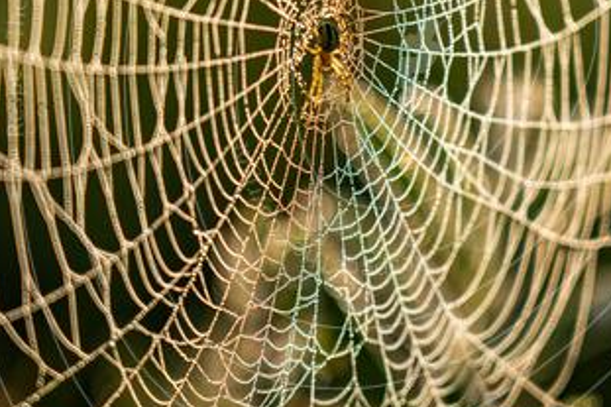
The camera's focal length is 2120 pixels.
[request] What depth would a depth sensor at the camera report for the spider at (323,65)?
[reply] 40.4 centimeters
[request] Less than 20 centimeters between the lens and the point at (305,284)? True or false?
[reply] false
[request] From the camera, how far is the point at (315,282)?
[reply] 39.9 centimeters
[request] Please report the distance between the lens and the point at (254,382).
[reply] 38.9 centimeters
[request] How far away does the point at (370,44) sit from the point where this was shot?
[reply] 40.8 centimeters
